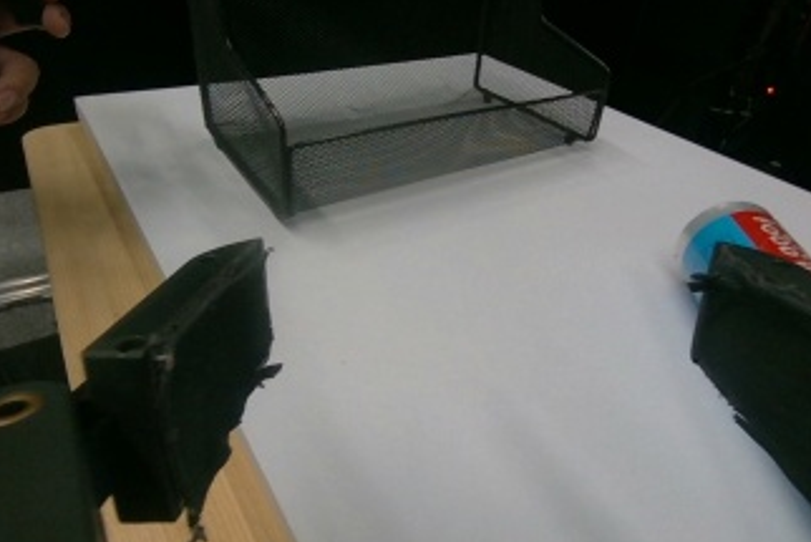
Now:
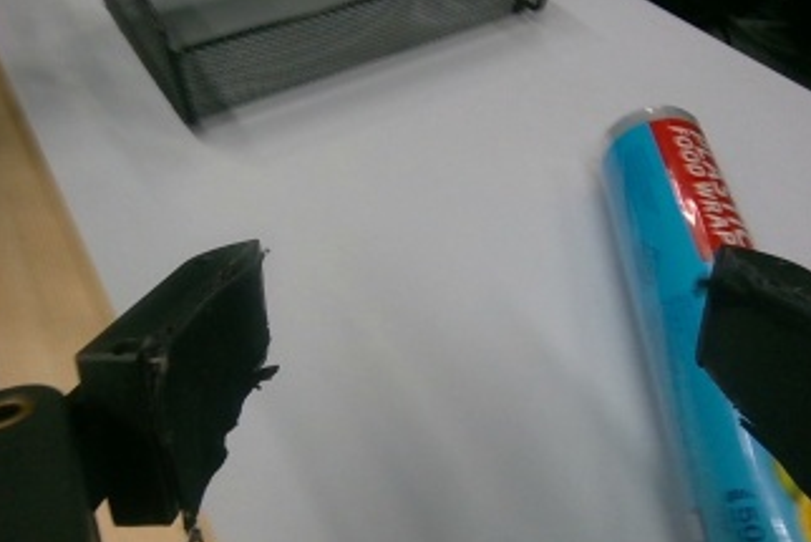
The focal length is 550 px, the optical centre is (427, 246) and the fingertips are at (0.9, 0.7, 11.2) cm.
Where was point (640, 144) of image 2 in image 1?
[725, 233]
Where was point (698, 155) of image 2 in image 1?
[787, 239]
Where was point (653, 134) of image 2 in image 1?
[737, 223]
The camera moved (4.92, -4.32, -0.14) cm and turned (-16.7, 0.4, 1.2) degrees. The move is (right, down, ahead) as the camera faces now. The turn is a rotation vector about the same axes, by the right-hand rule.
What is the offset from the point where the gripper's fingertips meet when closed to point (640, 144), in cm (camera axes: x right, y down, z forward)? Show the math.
Same point in image 1: (725, 233)
Lens distortion: small
With the camera's turn undone = (725, 233) rotated by (16.7, -0.4, -1.2) degrees = (734, 60)
Disparity in x = 734 - 640 = 94 px
Pixels from centre = 734 - 427 = 307 px
Depth = (focal length · move right - pixels from centre · move ahead) / disparity = (550 · 4.92 - 307 · (-0.14)) / 94 = (2706 - (-42.98)) / 94 = 2748.98 / 94 = 29.2 cm
Right of the camera ≈ 11.5 cm
Down from the camera ≈ -5.4 cm
From the fingertips = (right, down, depth) - fingertips = (11.5, -5.4, 29.2) - (0.9, 0.7, 11.2) = (10.6, -6.1, 18.0) cm
If I closed now, would that point be between the fingertips? no
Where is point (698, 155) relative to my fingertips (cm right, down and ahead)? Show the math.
Same point in image 1: (787, 239)
Lens distortion: small
With the camera's turn undone = (787, 239) rotated by (16.7, -0.4, -1.2) degrees = (797, 66)
Disparity in x = 797 - 698 = 99 px
Pixels from centre = 797 - 427 = 370 px
Depth = (focal length · move right - pixels from centre · move ahead) / disparity = (550 · 4.92 - 370 · (-0.14)) / 99 = (2706 - (-51.8)) / 99 = 2757.8 / 99 = 27.9 cm
Right of the camera ≈ 13.9 cm
Down from the camera ≈ -4.7 cm
From the fingertips = (right, down, depth) - fingertips = (13.9, -4.7, 27.9) - (0.9, 0.7, 11.2) = (13.0, -5.4, 16.7) cm
If I closed now, would that point be between the fingertips? no
